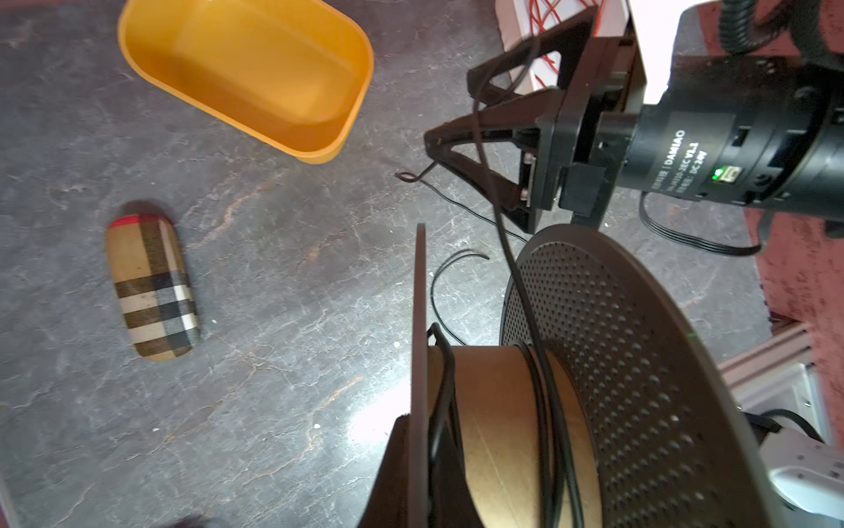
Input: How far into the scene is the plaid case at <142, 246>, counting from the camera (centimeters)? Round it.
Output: 33 cm from the camera.
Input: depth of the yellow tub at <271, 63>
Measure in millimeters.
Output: It's about 385 mm away.
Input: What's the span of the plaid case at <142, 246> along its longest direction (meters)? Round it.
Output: My estimate is 0.16 m.
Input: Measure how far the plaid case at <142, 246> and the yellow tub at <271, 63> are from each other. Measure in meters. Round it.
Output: They're about 0.26 m apart.
